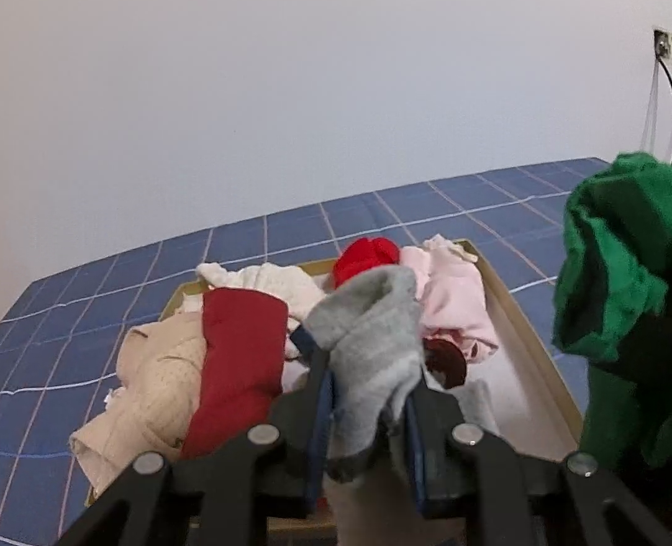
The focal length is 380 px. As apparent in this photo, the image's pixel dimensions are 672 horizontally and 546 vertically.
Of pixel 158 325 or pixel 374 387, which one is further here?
pixel 158 325

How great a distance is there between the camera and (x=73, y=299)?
468 millimetres

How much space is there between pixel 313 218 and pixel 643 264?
486mm

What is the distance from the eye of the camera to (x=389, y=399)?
0.10 meters

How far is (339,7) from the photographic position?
1.496 ft

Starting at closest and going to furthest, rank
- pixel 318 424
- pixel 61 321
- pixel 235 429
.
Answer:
pixel 318 424 < pixel 235 429 < pixel 61 321

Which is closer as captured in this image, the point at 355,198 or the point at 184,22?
the point at 184,22

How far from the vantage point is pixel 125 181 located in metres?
0.53

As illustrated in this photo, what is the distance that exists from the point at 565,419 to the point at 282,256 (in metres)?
0.36

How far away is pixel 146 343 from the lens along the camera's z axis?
22.8cm

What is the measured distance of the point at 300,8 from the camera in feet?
1.47

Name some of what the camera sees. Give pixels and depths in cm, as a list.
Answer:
- drawer (532, 340): 24.4 cm
- bed (66, 340): 38.1 cm
- grey garment (371, 340): 10.8 cm

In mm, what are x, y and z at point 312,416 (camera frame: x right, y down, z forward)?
(-6, 35, 89)

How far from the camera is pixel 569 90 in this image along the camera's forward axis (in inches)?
22.18

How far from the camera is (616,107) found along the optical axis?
0.59m

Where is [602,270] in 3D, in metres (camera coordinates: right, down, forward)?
(0.069, 0.000, 0.082)

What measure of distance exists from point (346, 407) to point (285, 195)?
1.698 feet

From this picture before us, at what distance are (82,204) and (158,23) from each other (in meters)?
0.31
